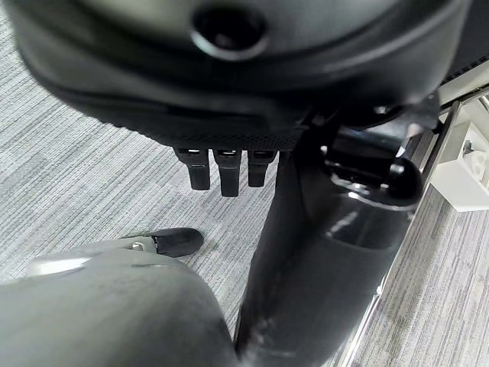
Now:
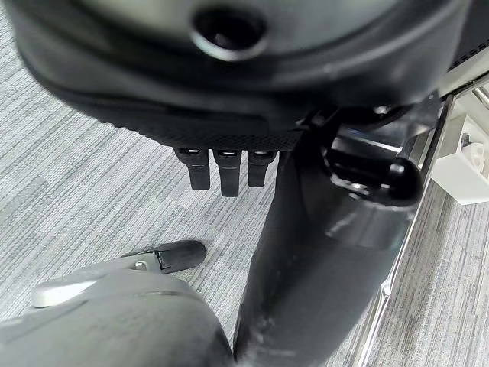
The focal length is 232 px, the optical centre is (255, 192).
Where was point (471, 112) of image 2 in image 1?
[476, 119]
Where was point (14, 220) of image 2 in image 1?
[12, 195]
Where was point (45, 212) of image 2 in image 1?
[43, 189]
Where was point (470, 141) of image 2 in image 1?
[472, 149]
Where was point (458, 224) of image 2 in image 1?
[453, 230]
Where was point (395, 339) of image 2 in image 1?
[382, 339]
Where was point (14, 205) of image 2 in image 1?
[12, 180]
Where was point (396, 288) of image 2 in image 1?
[388, 289]
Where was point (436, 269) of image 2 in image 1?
[428, 273]
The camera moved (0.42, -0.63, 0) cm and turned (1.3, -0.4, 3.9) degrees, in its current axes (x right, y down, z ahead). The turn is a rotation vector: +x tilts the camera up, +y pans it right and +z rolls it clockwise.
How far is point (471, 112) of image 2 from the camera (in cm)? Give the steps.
In image 1: (476, 119)
Lens distortion: small
Without the rotation = (476, 119) rotated by (-1.3, 0.4, -3.9) degrees = (472, 109)
Shift in y = 109 - 112 = -3 px, too small to triangulate
Estimated depth ≈ 81.4 cm
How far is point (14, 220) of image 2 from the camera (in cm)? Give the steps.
In image 1: (12, 195)
Lens distortion: small
Without the rotation = (12, 195) rotated by (-1.3, 0.4, -3.9) degrees = (16, 217)
Shift in y = 217 - 220 = -3 px, too small to triangulate
Estimated depth ≈ 49.9 cm
